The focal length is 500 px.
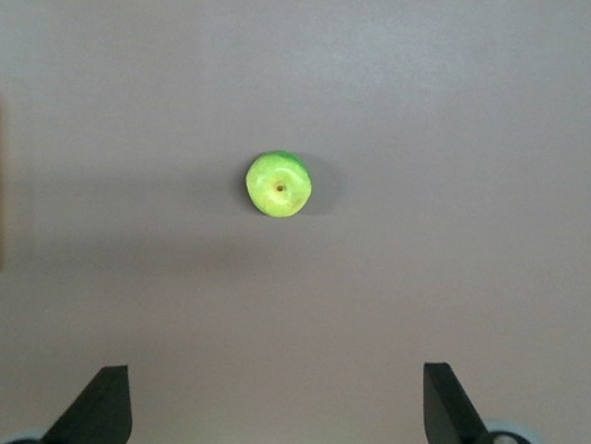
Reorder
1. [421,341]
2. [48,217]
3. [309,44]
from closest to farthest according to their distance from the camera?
[309,44] < [48,217] < [421,341]

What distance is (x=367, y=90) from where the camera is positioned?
24.62 inches

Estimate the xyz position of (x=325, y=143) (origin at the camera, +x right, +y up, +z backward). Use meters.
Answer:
(0.039, 0.102, -0.642)

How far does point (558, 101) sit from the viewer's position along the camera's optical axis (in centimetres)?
62.8

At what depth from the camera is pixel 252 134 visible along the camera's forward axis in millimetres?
639

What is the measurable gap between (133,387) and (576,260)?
0.643 metres

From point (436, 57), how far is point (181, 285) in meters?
0.450

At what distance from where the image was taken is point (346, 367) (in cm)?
71.7

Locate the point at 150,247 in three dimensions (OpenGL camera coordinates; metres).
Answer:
(-0.193, -0.033, -0.674)

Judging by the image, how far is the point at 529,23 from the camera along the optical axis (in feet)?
1.985

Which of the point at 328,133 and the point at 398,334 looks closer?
the point at 328,133

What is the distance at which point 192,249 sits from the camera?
2.215ft

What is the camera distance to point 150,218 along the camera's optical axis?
2.182ft

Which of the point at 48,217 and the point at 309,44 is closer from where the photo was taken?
the point at 309,44

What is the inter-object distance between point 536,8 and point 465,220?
0.930 feet

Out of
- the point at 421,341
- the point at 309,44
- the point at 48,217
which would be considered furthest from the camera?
the point at 421,341

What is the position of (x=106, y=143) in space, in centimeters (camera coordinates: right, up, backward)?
(-24.2, 10.1, -64.1)

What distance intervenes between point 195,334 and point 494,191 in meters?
0.451

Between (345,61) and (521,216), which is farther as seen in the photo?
(521,216)

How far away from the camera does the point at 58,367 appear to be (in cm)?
71.6

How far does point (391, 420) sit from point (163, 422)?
32.9 cm

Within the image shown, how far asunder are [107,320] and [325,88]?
43.1cm

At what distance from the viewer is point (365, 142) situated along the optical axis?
64.1 cm
